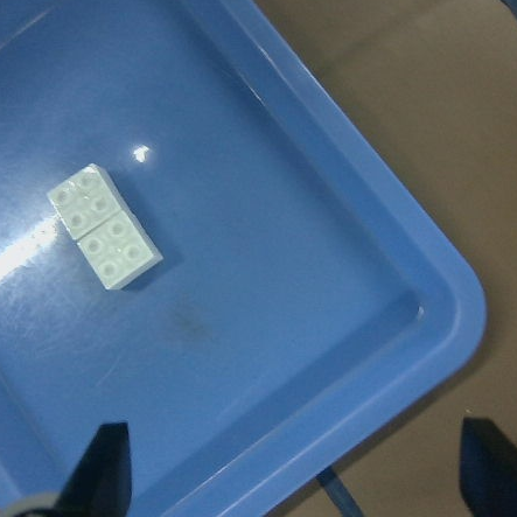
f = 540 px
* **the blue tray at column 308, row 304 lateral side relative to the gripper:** right
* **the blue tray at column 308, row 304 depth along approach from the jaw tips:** 142 mm
